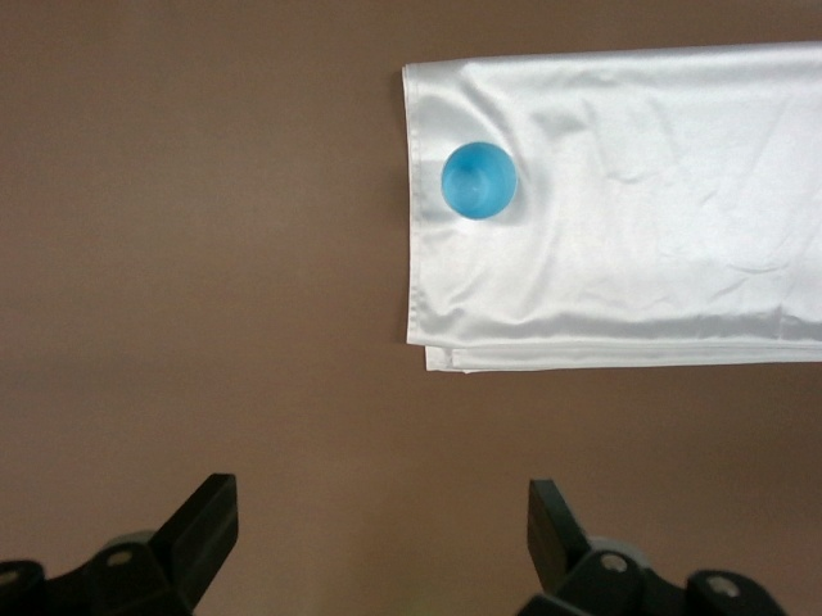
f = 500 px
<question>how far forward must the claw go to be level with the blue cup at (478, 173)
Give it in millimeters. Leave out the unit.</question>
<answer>333</answer>
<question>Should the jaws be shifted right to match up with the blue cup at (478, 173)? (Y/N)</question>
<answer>Y</answer>
